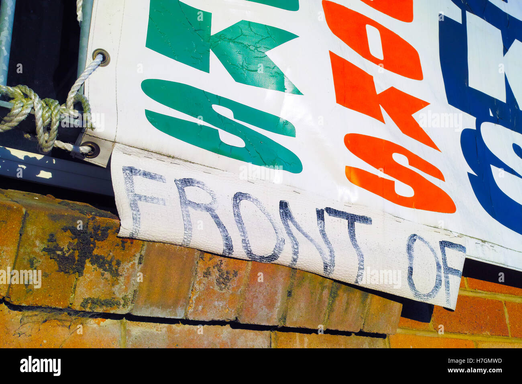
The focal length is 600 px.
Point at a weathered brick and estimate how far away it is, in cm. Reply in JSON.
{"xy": [193, 336], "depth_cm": 89.0}
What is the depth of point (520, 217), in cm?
128.3
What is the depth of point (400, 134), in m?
1.093
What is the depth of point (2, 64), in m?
0.804
